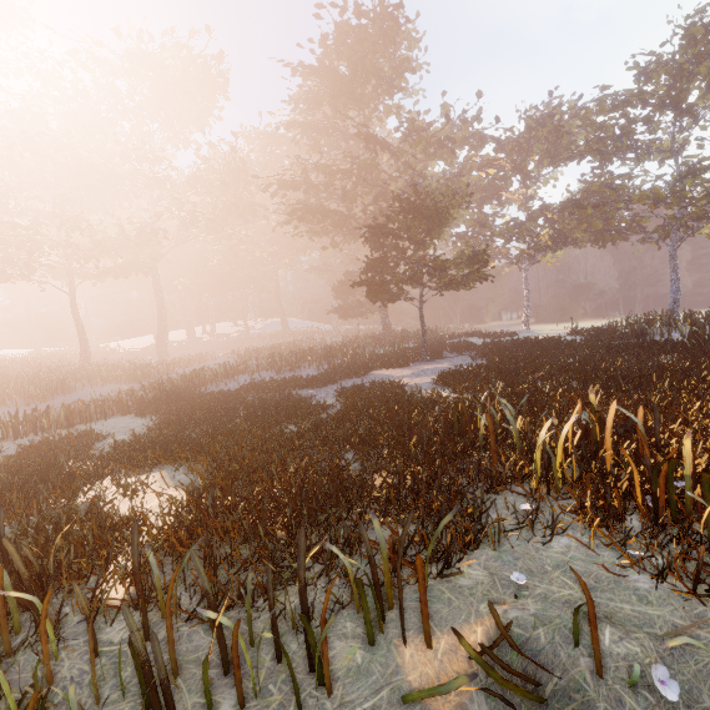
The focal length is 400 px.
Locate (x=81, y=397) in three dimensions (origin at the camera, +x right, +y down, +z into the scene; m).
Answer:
(-18.99, 2.93, 26.90)

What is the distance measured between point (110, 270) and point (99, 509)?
132ft

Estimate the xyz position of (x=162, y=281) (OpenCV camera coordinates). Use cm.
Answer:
(-3231, -1236, 6532)

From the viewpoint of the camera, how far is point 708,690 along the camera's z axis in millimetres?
3140

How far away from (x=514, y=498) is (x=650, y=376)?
287 inches

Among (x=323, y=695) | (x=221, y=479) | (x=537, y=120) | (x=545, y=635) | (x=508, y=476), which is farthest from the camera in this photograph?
(x=537, y=120)

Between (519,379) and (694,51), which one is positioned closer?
(519,379)

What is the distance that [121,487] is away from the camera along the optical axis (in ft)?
24.6

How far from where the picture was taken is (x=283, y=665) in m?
3.43

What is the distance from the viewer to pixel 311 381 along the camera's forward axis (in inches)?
735

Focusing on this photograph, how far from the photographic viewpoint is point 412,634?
3.60m

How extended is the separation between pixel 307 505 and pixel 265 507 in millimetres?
694

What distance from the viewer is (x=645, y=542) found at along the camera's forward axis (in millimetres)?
4231

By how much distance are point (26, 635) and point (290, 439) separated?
5.76 metres

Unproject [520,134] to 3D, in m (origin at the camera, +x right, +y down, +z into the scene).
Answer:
(15.28, -20.49, 37.42)

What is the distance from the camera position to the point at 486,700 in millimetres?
3336

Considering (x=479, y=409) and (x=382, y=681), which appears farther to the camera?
(x=479, y=409)

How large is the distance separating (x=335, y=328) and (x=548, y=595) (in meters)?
58.3

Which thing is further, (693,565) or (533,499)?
(533,499)

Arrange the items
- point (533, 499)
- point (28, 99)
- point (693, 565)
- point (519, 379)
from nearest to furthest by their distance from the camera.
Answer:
point (693, 565), point (533, 499), point (519, 379), point (28, 99)

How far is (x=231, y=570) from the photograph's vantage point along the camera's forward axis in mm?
4902

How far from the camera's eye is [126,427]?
1433 centimetres

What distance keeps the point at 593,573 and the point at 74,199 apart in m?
43.4
